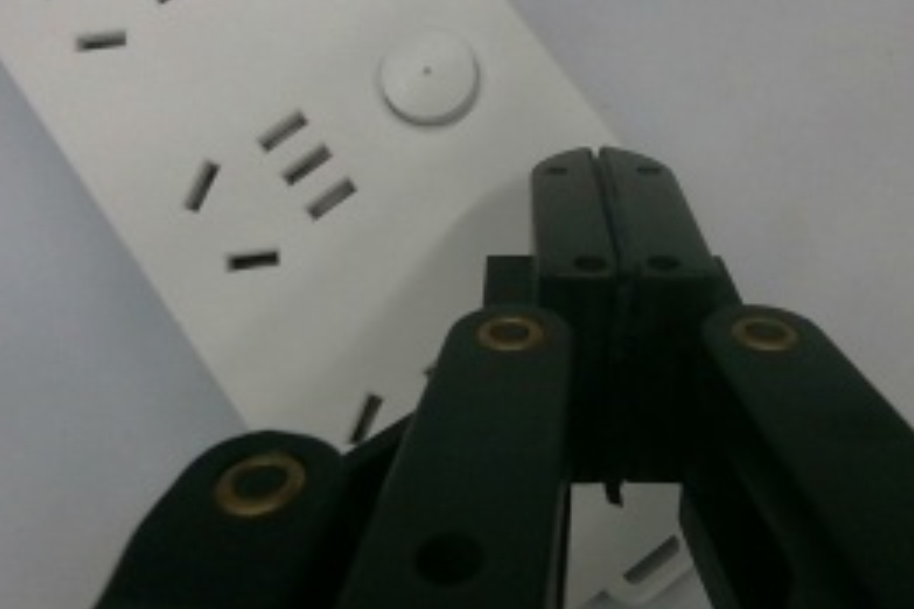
From the image, the width of the round white button near (x=428, y=78) is estimated at 0.6 inches.
In this image, the depth of the round white button near (x=428, y=78) is roughly 4.5 inches.
